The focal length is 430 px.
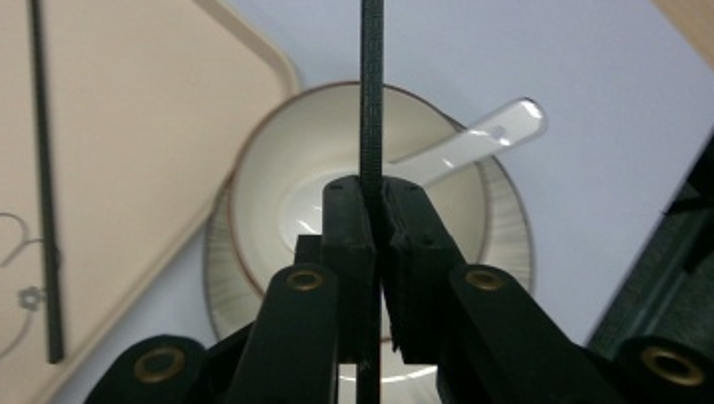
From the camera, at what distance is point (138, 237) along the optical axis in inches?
8.84

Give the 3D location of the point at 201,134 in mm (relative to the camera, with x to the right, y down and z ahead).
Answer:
(-87, -38, 238)

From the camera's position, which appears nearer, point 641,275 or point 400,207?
point 400,207

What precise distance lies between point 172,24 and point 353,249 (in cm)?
22.4

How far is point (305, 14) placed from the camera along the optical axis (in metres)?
0.265

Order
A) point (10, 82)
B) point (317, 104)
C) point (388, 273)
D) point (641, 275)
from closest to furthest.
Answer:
point (388, 273) → point (317, 104) → point (10, 82) → point (641, 275)

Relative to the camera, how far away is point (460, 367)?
2.79 inches

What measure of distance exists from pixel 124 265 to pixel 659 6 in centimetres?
44.1

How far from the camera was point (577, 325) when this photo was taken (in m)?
0.289

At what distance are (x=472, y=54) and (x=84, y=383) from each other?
29.9cm

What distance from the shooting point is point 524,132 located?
0.192m

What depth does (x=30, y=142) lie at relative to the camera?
21.7 cm

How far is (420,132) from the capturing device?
0.206m

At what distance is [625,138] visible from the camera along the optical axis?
1.025ft

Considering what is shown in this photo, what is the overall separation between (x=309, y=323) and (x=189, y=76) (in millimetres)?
218

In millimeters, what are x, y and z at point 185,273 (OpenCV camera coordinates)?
(-94, 39, 234)

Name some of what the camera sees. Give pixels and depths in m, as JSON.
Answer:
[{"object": "white spoon", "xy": [484, 134], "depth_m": 0.193}, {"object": "black chopstick", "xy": [370, 68], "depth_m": 0.088}, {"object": "white bowl", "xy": [297, 182], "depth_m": 0.221}]

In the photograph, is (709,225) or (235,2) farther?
(709,225)
